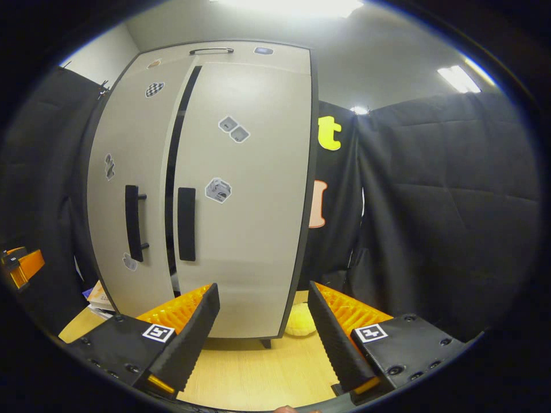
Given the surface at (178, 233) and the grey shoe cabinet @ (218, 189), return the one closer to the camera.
The surface at (178, 233)
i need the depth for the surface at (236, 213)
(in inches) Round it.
~12 in
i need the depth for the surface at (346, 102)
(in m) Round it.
~1.17 m
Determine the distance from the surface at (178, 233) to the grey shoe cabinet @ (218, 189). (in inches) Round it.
~4 in
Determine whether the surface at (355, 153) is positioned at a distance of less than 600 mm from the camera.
No
